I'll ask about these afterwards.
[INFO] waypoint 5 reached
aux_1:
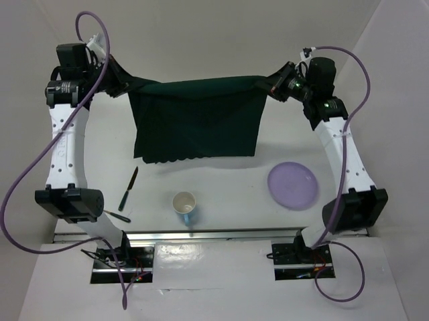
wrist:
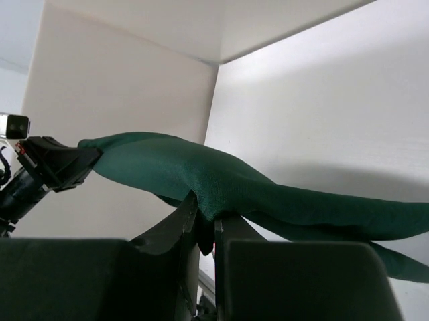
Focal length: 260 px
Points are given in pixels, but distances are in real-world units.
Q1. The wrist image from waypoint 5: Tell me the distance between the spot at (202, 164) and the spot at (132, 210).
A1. About 30.9 inches.

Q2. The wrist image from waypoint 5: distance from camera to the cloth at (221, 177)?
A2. About 5.2 inches.

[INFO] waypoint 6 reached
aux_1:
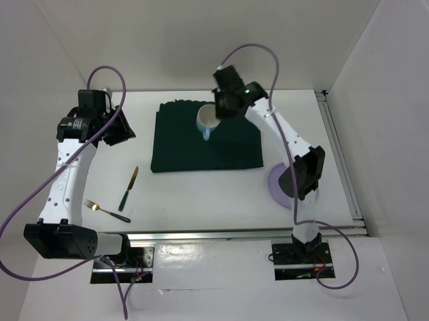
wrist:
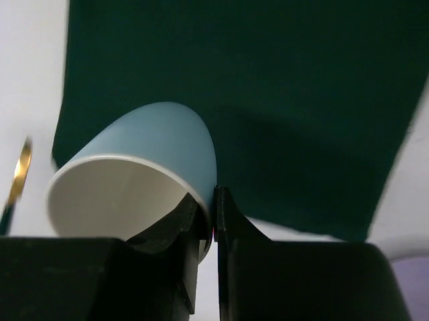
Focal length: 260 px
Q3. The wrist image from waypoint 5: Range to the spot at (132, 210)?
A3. About 33.7 inches.

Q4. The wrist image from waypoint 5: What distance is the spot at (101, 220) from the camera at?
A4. About 31.8 inches.

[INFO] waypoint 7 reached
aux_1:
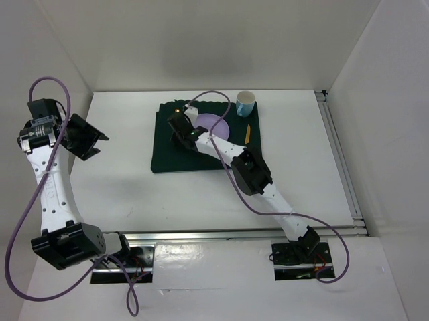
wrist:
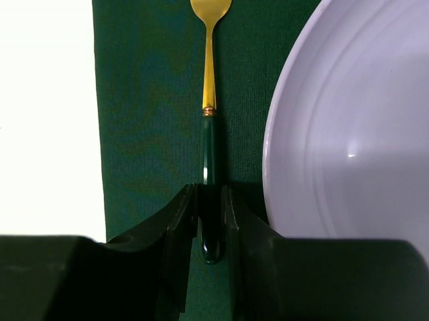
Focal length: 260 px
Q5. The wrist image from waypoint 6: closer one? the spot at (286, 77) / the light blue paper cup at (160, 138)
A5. The light blue paper cup at (160, 138).

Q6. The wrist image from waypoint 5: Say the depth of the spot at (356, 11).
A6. About 20.5 inches.

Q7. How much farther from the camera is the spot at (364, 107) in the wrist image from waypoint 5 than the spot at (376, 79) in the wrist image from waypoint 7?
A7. 14.3 inches.

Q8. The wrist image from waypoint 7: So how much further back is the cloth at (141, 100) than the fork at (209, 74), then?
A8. About 0.9 inches.

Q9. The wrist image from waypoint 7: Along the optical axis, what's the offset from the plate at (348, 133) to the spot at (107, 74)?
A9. About 2.6 inches.

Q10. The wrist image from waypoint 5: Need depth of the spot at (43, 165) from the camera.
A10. About 16.9 inches.

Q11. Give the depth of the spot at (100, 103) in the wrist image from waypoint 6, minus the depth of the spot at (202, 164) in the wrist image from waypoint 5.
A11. 9.1 inches.

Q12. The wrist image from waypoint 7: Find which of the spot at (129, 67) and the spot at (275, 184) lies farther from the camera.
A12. The spot at (129, 67).

